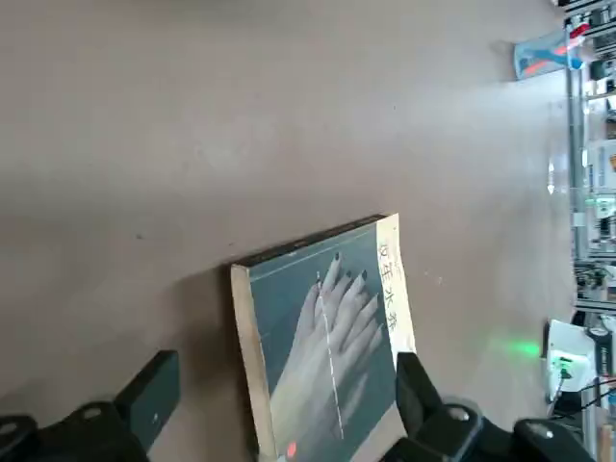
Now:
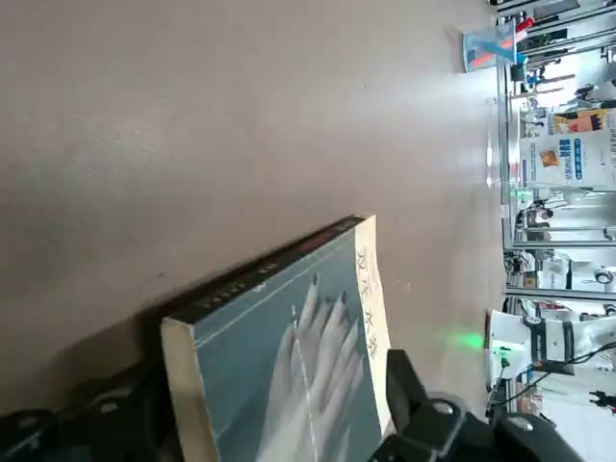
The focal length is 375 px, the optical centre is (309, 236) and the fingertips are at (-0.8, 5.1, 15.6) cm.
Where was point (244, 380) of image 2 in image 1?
[279, 308]
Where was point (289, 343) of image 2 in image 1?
[314, 296]
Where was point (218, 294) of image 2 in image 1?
[265, 255]
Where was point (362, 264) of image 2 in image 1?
[384, 252]
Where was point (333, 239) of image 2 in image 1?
[355, 228]
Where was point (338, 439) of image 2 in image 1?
[355, 380]
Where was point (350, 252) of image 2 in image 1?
[371, 241]
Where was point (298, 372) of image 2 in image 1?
[320, 318]
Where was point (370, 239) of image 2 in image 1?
[392, 233]
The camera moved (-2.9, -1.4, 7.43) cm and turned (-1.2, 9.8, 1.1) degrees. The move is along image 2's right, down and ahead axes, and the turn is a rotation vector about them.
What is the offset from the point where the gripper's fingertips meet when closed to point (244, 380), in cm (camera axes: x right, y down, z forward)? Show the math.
Match in image 1: (279, 308)
Lens distortion: small
Without the rotation = (279, 308) rotated by (1.2, -9.8, -1.1) degrees = (215, 303)
Disparity in y = 303 − 380 = -77 px
Pixels from centre = 303 − 236 = 67 px
Depth = (focal length × move down − pixels from centre × move ahead) / disparity = (375 × (-1.4) − 67 × 7.43) / (-77) = (-525 − 497.81) / (-77) = -1022.81 / (-77) = 13.3 cm
Right of the camera = (x − centre x) × depth / focal length = (244 − 309) × 13.3 / 375 = -2.3 cm
Down from the camera = (y − centre y) × depth / focal length = (380 − 236) × 13.3 / 375 = 5.1 cm
Offset = (right, down, depth) − fingertips = (-2.3, 5.1, 13.3) − (-0.8, 5.1, 15.6) = (-1.5, 0.0, -2.3) cm
Between the fingers? yes
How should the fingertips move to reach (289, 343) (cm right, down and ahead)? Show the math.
Match in image 1: (314, 296)
Lens distortion: small
Without the rotation = (314, 296) rotated by (1.2, -9.8, -1.1) degrees = (251, 289)
Disparity in y = 289 − 343 = -54 px
Pixels from centre = 289 − 236 = 53 px
Depth = (focal length × move down − pixels from centre × move ahead) / disparity = (375 × (-1.4) − 53 × 7.43) / (-54) = (-525 − 393.79) / (-54) = -918.79 / (-54) = 17.0 cm
Right of the camera = (x − centre x) × depth / focal length = (289 − 309) × 17.0 / 375 = -0.9 cm
Down from the camera = (y − centre y) × depth / focal length = (343 − 236) × 17.0 / 375 = 4.9 cm
Offset = (right, down, depth) − fingertips = (-0.9, 4.9, 17.0) − (-0.8, 5.1, 15.6) = (-0.1, -0.2, 1.4) cm
Between the fingers? maybe
